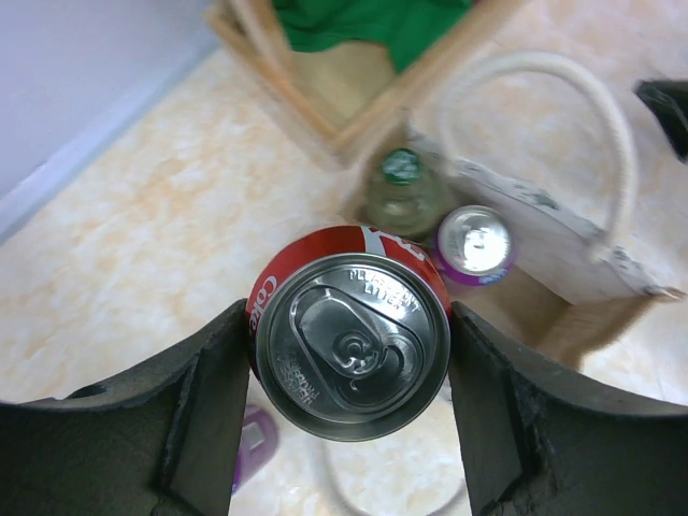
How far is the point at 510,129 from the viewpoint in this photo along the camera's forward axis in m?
0.442

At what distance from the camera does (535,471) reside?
0.242ft

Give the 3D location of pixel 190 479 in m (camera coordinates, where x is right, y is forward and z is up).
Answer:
(-0.032, 0.084, -0.044)

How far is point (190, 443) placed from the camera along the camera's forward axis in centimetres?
8.4

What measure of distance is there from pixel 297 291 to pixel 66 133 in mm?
531

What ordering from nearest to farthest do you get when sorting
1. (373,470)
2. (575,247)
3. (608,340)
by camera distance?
(608,340) < (575,247) < (373,470)

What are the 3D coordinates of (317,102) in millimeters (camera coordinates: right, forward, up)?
(-36, 476, 177)

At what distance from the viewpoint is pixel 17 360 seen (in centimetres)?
48.0

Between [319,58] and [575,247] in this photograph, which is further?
[319,58]

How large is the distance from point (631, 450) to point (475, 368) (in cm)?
5.7

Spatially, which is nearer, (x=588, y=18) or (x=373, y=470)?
(x=373, y=470)

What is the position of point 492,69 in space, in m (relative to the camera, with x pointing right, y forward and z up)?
(0.071, 0.207, 0.094)

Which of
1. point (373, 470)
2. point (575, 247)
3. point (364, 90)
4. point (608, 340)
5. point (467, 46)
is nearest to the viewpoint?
point (608, 340)

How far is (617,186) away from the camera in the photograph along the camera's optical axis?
0.224 metres

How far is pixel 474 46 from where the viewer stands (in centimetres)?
45.2

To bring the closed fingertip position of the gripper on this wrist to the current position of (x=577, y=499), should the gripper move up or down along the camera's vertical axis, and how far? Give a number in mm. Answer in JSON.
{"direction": "down", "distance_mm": 19}

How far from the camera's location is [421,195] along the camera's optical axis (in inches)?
11.85

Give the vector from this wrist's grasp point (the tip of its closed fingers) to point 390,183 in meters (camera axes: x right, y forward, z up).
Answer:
(0.027, 0.132, 0.069)

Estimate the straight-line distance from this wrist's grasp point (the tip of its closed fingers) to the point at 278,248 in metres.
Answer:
0.318

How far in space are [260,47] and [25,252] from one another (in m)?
0.378

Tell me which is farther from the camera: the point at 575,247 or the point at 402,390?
the point at 575,247

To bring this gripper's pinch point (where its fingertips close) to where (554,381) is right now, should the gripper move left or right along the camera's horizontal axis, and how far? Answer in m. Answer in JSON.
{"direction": "right", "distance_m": 0.039}

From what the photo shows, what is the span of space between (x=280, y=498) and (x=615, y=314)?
34.3 cm

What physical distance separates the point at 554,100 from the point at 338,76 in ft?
0.775

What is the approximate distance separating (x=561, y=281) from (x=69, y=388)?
1.717 ft

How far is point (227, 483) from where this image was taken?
0.357 feet

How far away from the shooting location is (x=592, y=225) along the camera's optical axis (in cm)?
26.3
